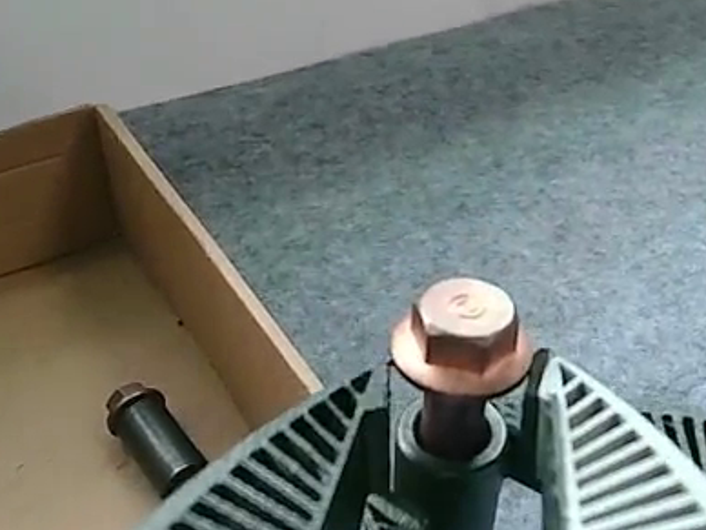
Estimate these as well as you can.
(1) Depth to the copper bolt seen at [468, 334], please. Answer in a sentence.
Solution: Along the camera's viewing axis, the copper bolt seen at [468, 334] is 4.2 inches out.
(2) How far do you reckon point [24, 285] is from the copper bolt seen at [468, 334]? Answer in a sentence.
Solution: The Euclidean distance from point [24, 285] to the copper bolt seen at [468, 334] measures 10.3 inches.
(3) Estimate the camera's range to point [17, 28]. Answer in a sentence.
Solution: The depth of point [17, 28] is 16.0 inches.
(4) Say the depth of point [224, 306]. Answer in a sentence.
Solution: Judging by eye, point [224, 306] is 9.4 inches from the camera.
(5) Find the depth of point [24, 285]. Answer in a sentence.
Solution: The depth of point [24, 285] is 12.9 inches.
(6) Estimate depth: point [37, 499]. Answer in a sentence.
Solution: Relative to the camera, point [37, 499] sits at a depth of 10.4 inches.
